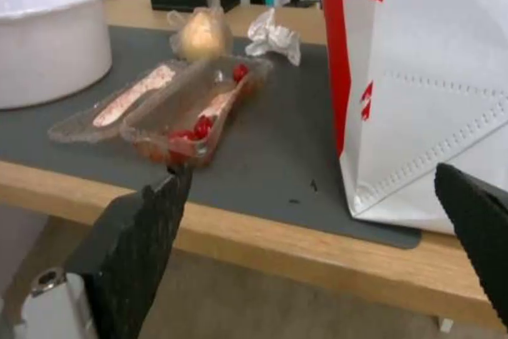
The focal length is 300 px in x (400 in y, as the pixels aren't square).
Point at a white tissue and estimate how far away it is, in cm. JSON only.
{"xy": [268, 37], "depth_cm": 53.5}
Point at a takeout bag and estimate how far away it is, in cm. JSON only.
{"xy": [460, 47], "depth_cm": 19.2}
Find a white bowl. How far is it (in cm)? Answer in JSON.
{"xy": [52, 49], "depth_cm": 38.6}
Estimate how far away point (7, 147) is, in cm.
34.5
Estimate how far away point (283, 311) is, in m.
1.09
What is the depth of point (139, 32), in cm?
64.6
